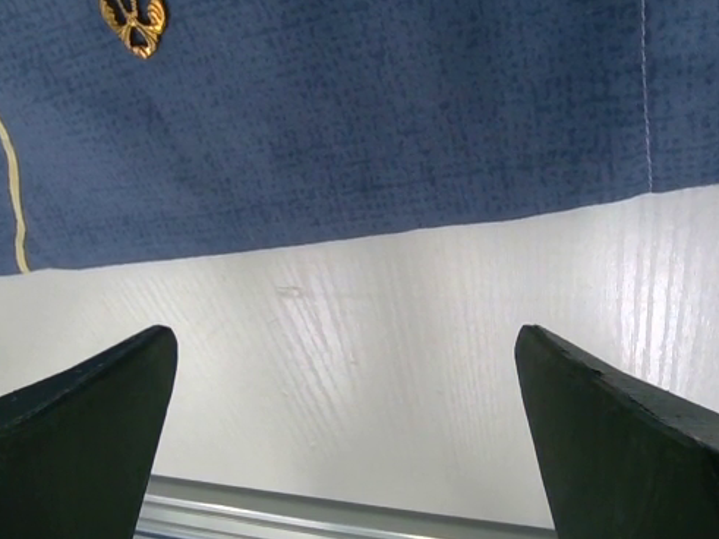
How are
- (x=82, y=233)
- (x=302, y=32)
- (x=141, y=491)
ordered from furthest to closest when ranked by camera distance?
1. (x=82, y=233)
2. (x=302, y=32)
3. (x=141, y=491)

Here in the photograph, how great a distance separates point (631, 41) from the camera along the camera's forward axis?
13.4 cm

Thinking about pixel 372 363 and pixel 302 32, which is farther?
pixel 372 363

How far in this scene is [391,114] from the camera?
165 mm

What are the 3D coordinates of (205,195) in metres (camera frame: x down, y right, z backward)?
(-0.026, -0.055, -0.203)

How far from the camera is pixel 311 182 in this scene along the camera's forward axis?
18.8cm

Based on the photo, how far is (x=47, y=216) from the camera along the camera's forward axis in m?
0.232

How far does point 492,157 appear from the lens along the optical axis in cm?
16.4

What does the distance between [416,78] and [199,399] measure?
217mm

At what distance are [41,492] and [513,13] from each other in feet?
0.455

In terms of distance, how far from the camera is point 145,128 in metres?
0.190

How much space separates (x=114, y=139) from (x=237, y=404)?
156mm

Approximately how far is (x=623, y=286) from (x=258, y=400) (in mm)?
183

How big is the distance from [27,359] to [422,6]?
297mm

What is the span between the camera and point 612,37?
0.135m

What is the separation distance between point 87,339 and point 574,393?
0.841 ft

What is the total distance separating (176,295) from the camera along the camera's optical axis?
25.0 cm

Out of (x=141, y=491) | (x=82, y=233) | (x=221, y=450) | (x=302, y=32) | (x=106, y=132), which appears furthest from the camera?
(x=221, y=450)

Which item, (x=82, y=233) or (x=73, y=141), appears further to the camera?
(x=82, y=233)

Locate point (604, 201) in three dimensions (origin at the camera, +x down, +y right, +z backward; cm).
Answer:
(-1.9, 7.0, -16.3)

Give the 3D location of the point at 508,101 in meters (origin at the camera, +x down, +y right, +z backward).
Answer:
(-0.045, 0.040, -0.153)

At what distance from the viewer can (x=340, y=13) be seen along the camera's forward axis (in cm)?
14.9
